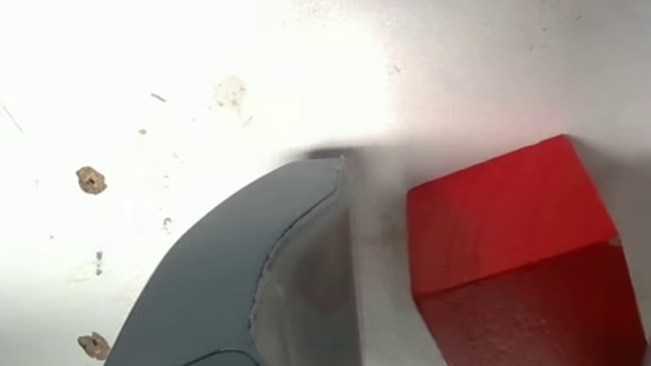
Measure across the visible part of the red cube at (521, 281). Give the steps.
Real size ~ 3.9 cm
Edges: (421, 315), (622, 248)
Size in the image = sqrt((622 - 421)**2 + (315 - 248)**2) = 212 px
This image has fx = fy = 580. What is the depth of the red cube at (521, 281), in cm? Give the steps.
Distance from the camera = focal length * real size / size in the image = 580 * 3.9 / 212 = 10.7 cm
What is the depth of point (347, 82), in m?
0.130
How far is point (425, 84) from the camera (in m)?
0.129
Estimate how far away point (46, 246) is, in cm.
16.4
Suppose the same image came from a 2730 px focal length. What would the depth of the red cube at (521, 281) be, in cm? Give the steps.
Distance from the camera = focal length * real size / size in the image = 2730 * 3.9 / 212 = 50.2 cm
